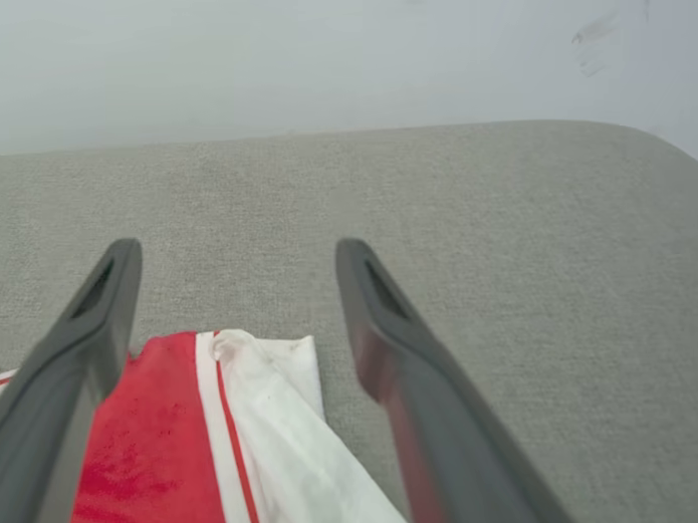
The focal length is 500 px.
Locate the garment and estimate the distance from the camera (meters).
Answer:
(155, 472), 0.204 meters

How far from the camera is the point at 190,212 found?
13.58 inches

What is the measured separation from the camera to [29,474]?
55mm

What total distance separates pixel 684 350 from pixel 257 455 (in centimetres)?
22.1

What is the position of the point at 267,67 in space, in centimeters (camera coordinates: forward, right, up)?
(58.4, -9.8, 23.9)

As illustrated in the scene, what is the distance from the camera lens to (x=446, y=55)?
61.0cm

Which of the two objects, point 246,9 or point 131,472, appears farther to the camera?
point 246,9

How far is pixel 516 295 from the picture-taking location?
30.5 centimetres

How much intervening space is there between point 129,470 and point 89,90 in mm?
532

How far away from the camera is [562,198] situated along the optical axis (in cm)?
38.4

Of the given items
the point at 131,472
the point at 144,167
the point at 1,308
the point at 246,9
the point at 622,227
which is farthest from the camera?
the point at 246,9

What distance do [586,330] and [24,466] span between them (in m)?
0.284

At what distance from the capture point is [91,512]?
0.190 meters

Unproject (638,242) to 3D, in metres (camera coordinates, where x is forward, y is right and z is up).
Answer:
(0.352, 0.177, 0.013)

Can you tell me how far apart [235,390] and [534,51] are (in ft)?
1.875

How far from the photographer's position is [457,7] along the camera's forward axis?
0.575m

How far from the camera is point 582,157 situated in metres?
0.436

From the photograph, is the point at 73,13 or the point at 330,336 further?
the point at 73,13
